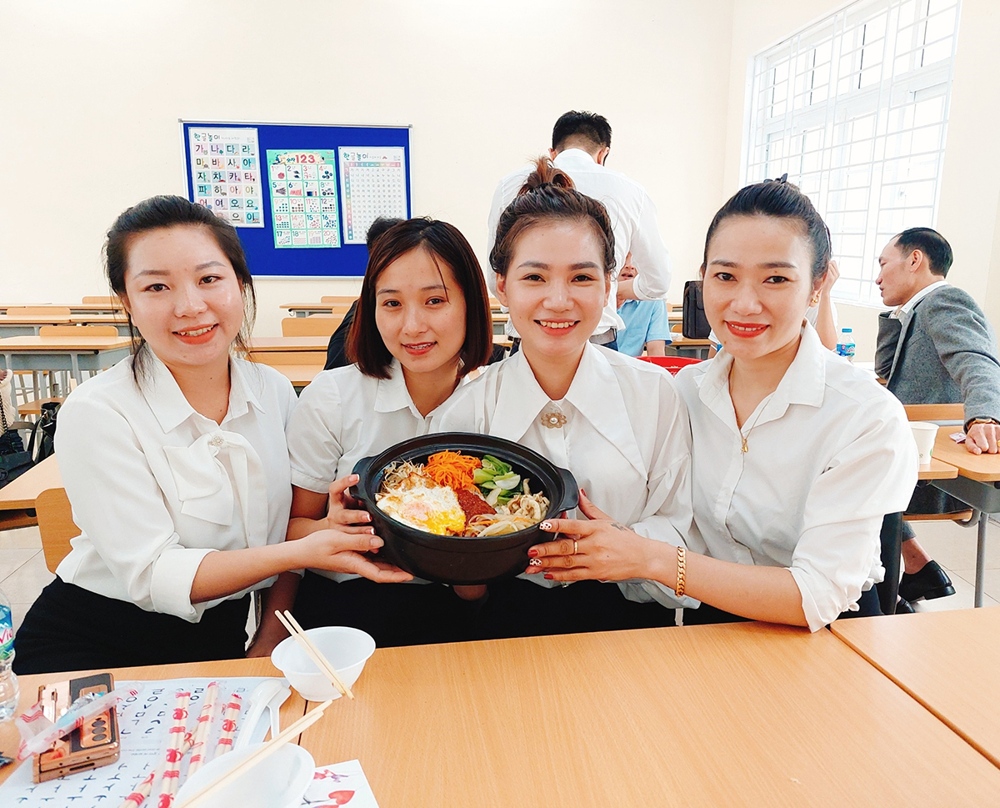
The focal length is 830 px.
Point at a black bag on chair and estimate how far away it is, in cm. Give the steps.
Location: (44, 433)
Endpoints: (36, 462), (52, 401)
Size in pixels = sqrt((52 - 36)**2 + (462 - 401)**2) = 63 px
Real size ~ 18.2 cm
Depth = focal length * real size / size in pixels = 830 * 18.2 / 63 = 239.8 cm
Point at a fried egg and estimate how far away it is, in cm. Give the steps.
Location: (425, 507)
Endpoints: (377, 496), (464, 518)
Size in pixels = sqrt((464 - 377)**2 + (518 - 496)**2) = 90 px
Real size ~ 12.0 cm
Depth = focal length * real size / size in pixels = 830 * 12.0 / 90 = 110.7 cm
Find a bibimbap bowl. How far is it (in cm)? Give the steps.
Location: (462, 548)
Endpoints: (372, 516), (576, 504)
Size in pixels = sqrt((576 - 372)**2 + (516 - 504)**2) = 204 px
Real size ~ 26.0 cm
Depth = focal length * real size / size in pixels = 830 * 26.0 / 204 = 105.8 cm
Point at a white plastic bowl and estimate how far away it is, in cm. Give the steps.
Location: (335, 651)
Endpoints: (283, 673), (374, 643)
Size in pixels = sqrt((374 - 283)**2 + (673 - 643)**2) = 96 px
Real size ~ 11.4 cm
Depth = focal length * real size / size in pixels = 830 * 11.4 / 96 = 98.6 cm
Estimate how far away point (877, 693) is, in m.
0.981
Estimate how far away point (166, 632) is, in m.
1.305
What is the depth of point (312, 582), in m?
1.474
